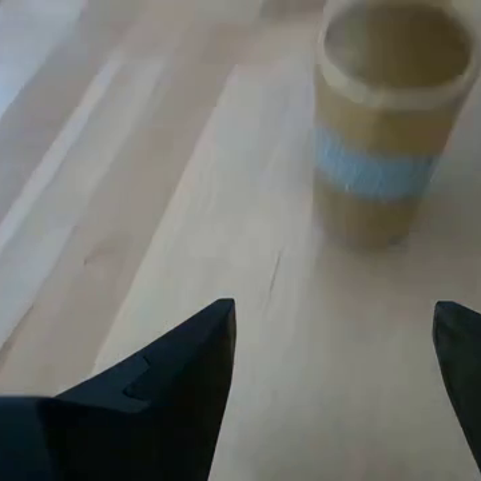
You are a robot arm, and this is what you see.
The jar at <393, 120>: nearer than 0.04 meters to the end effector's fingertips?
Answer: no
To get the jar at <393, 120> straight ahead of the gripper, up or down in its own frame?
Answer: up
